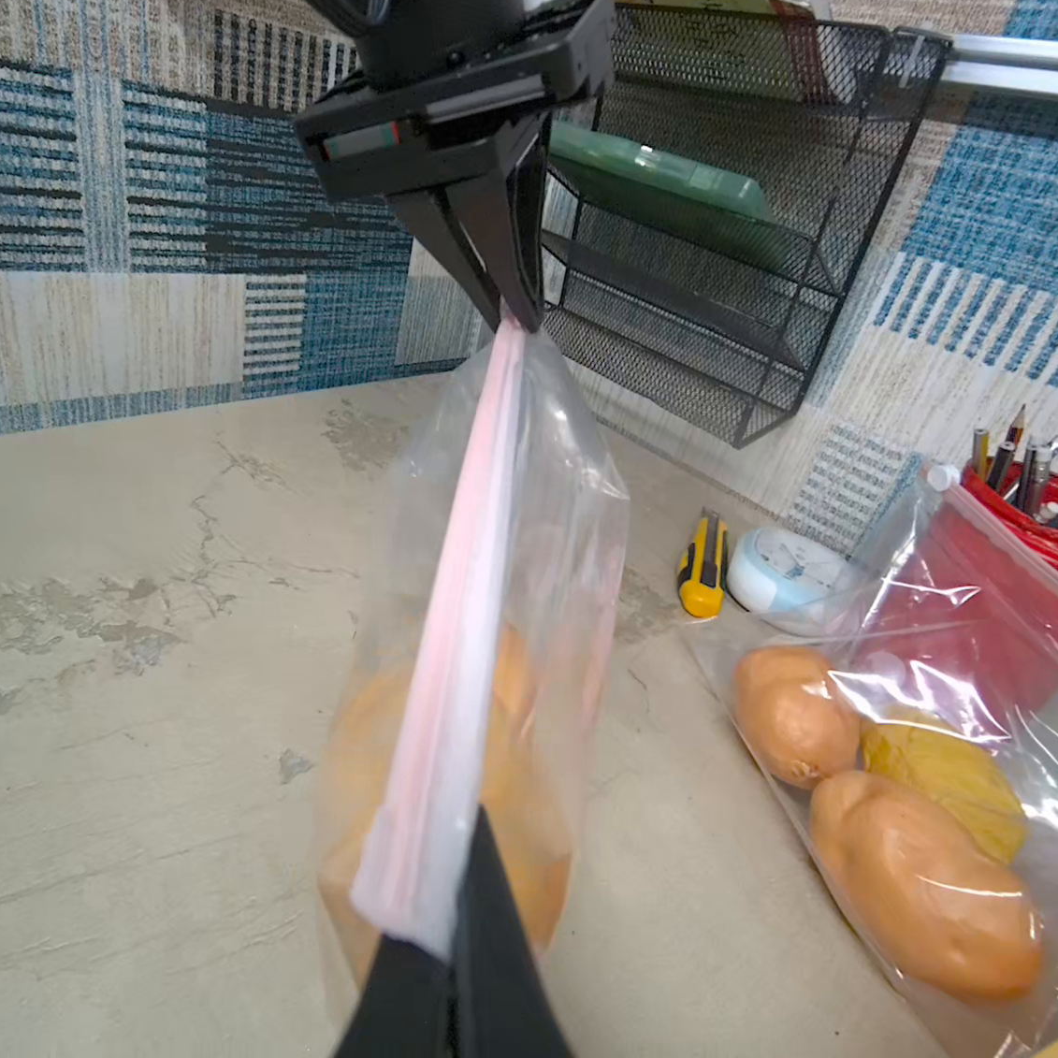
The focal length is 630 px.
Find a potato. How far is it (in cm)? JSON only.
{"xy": [944, 907], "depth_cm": 25.4}
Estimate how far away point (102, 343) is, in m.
0.59
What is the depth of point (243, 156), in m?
0.59
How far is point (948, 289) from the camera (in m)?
0.54
